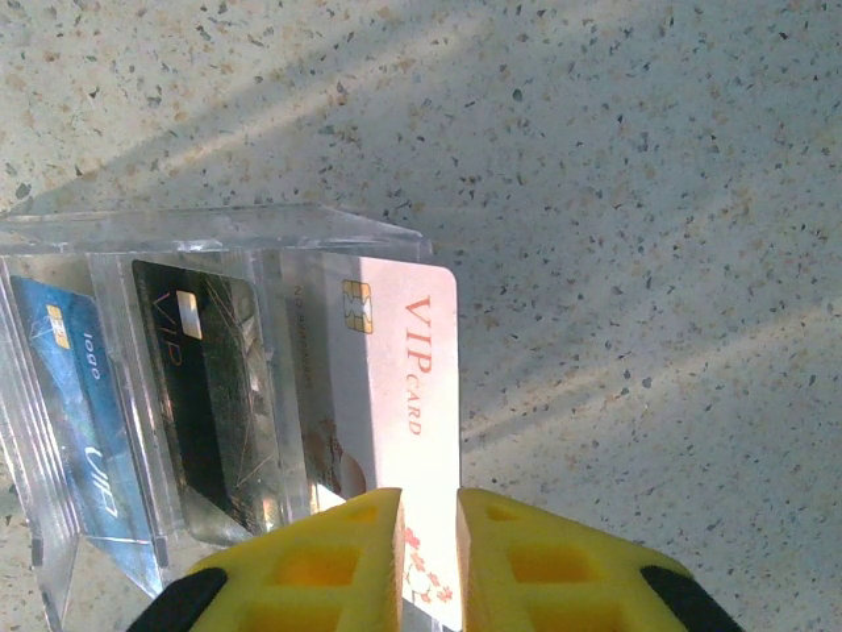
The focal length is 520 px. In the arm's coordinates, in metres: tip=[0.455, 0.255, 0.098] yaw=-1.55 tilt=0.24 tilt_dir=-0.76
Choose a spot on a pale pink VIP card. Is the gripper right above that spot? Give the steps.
Pale pink VIP card: at (409, 382)
Where the gripper would land: (419, 473)
Gap right in the image ≈ -0.002 m
Gap up in the image ≈ 0.021 m
Image right, in the arm's axes = (cos(yaw), sin(yaw)) = (cos(-1.55), sin(-1.55)) = (0.021, -1.000)
Image up, in the arm's axes = (-sin(yaw), cos(yaw)) = (1.000, 0.021)
Move = gap right × image right + gap up × image up = -0.002 × (0.021, -1.000) + 0.021 × (1.000, 0.021) = (0.021, 0.002) m
New position = tip + move = (0.455, 0.255) + (0.021, 0.002) = (0.476, 0.257) m
Length of the move = √(0.021² + 0.002²) = 0.021 m
Lined up (within 0.02 m)? 0.021 ≥ 0.02, so no
